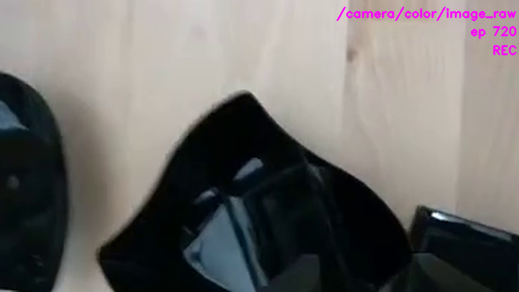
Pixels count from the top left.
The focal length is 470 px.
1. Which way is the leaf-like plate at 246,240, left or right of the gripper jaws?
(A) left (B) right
A
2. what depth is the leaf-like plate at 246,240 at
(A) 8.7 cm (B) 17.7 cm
B
